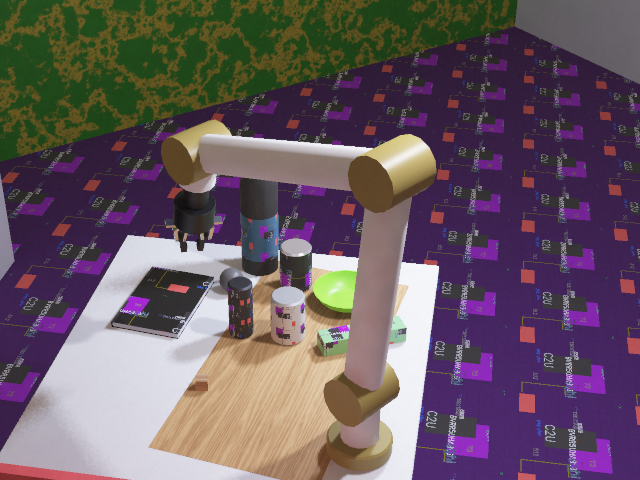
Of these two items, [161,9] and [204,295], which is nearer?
[204,295]

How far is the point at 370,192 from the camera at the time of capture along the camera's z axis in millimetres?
1727

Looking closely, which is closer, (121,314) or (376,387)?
(376,387)

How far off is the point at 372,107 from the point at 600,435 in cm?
242.9

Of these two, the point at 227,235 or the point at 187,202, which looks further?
the point at 227,235

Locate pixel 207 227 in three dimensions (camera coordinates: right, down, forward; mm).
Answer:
(-223, -25, 2177)

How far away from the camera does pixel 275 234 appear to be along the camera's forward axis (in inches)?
101.08

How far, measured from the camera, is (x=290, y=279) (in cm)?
251.9

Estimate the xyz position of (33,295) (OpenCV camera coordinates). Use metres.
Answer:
(-1.049, 0.203, 4.026)

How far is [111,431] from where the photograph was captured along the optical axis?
214.3 centimetres

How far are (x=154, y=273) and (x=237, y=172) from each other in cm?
68.8

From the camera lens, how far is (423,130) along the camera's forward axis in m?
5.20

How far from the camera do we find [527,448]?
3374 mm

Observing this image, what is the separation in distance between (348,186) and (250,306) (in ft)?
2.13

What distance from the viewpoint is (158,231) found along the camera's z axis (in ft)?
14.47

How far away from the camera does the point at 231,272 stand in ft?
8.26

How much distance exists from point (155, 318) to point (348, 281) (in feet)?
1.49

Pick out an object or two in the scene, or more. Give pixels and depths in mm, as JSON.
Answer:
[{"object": "can", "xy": [296, 264], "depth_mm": 2495}]
